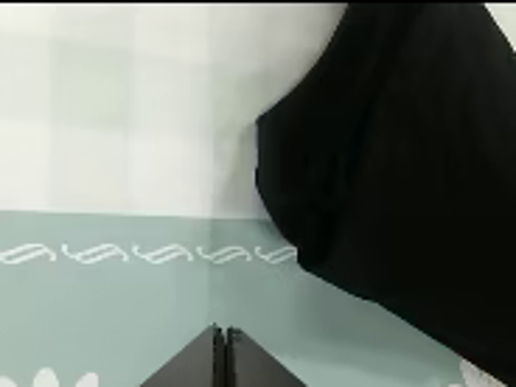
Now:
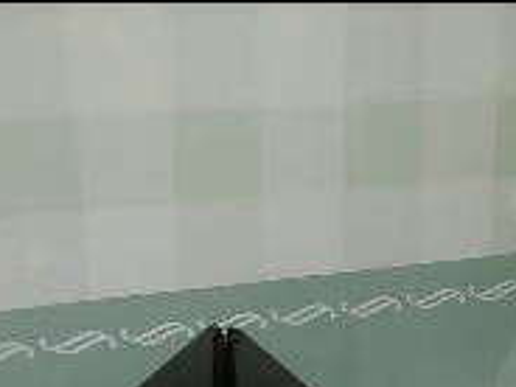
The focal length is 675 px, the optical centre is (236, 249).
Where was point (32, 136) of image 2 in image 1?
out of view
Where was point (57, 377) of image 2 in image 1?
out of view
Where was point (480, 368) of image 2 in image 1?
[316, 328]
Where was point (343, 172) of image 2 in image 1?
[200, 123]
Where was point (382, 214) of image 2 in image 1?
[233, 168]
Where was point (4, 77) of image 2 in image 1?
out of view
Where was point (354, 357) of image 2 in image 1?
[204, 304]
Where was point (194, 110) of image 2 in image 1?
[67, 39]
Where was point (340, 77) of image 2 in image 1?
[200, 36]
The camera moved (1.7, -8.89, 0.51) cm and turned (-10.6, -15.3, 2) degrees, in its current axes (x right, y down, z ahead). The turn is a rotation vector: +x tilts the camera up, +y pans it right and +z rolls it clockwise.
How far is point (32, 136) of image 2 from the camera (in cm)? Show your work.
In image 1: out of view, so can't triangulate
Estimated depth ~ 26.8 cm
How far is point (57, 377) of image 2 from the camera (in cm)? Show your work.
In image 1: out of view, so can't triangulate
Estimated depth ~ 29.3 cm
